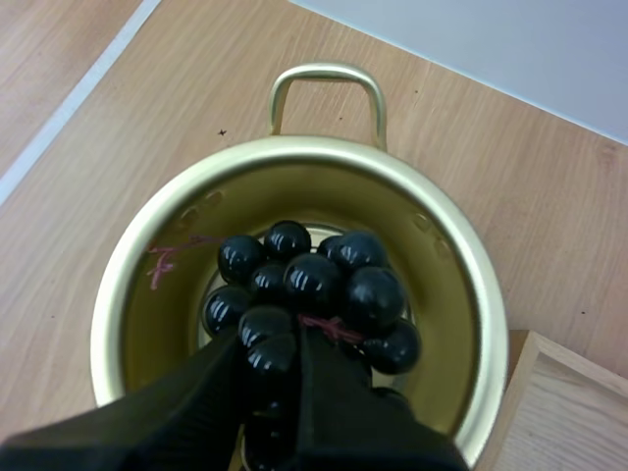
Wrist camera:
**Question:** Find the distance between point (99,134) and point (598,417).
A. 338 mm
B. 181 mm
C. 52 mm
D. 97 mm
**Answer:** A.

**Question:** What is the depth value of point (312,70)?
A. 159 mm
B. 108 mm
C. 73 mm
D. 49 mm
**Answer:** A.

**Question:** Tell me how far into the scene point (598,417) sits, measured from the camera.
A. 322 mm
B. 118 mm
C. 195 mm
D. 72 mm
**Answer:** C.

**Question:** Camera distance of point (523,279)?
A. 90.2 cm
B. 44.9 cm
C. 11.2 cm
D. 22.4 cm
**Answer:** D.

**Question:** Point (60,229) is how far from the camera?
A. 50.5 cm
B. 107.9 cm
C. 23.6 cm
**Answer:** C.

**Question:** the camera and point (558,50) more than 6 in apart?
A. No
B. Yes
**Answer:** B.

